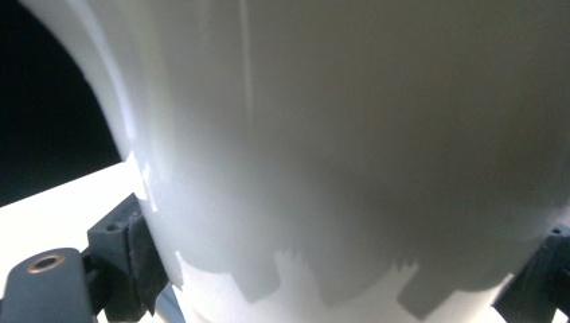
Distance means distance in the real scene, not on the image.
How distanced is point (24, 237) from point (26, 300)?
0.43 m

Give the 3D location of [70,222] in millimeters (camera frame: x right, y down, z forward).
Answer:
(-290, 83, 393)

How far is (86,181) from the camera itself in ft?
1.56

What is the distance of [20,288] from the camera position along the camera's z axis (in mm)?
55

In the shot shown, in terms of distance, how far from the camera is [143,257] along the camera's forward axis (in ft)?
0.23

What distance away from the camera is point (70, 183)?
46.9 centimetres

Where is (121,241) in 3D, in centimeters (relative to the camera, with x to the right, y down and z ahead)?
(-3.6, 1.8, 6.5)

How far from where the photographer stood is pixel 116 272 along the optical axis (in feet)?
0.22

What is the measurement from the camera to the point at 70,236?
0.37 m

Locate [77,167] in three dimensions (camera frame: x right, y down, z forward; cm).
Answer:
(-36.6, 1.1, 51.3)

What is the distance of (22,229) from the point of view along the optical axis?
379mm

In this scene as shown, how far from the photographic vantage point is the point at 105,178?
0.49 m

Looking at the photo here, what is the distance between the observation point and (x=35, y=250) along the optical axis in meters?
0.35

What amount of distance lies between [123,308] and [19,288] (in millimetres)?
22
